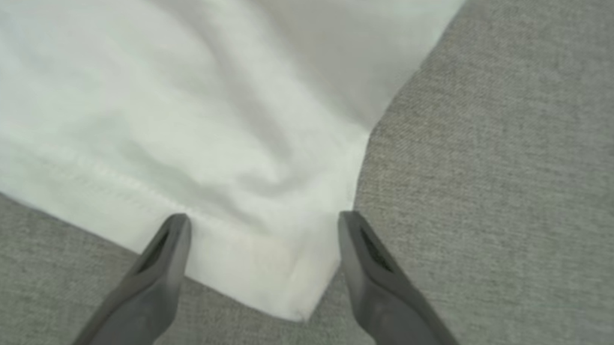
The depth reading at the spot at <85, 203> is 9.7 cm.
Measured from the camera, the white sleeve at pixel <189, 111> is 10.3 cm away.
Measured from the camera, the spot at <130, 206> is 9.9 cm away.
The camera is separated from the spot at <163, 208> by 10.1 cm.
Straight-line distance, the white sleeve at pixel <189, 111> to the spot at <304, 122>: 3.3 cm.
